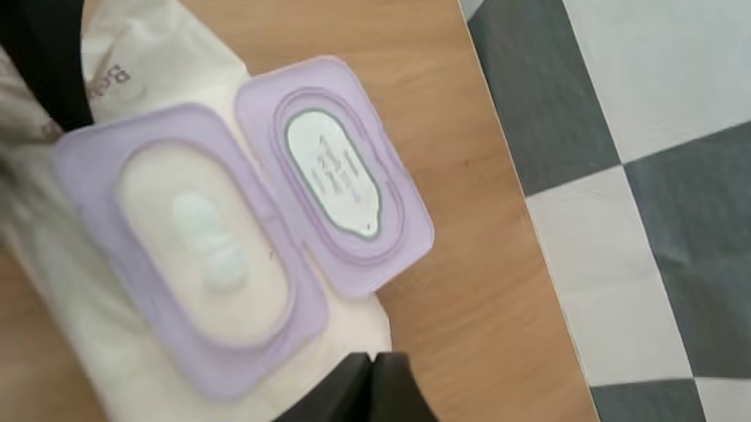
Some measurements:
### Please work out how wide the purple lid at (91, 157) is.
64 millimetres.

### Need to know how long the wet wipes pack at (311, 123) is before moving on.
110 millimetres.

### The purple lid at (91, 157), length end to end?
110 millimetres.

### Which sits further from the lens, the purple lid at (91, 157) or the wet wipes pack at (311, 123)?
The wet wipes pack.

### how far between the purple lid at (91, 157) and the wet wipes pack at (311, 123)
93 millimetres.

